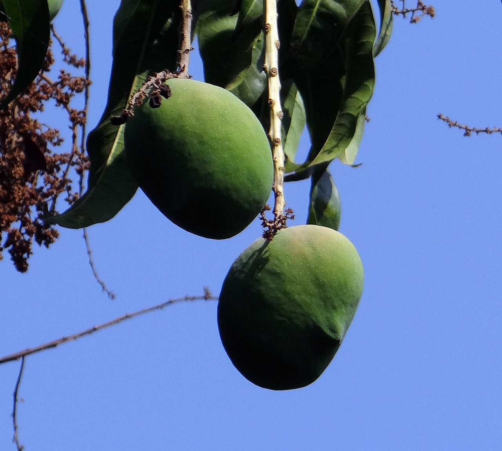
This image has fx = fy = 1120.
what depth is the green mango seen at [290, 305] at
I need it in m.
0.656 m
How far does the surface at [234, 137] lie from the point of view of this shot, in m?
0.650 m
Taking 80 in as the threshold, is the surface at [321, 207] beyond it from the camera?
no
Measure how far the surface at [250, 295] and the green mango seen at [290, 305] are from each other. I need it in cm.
2.5 cm
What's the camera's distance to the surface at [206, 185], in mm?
635 mm
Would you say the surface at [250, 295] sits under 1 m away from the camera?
yes
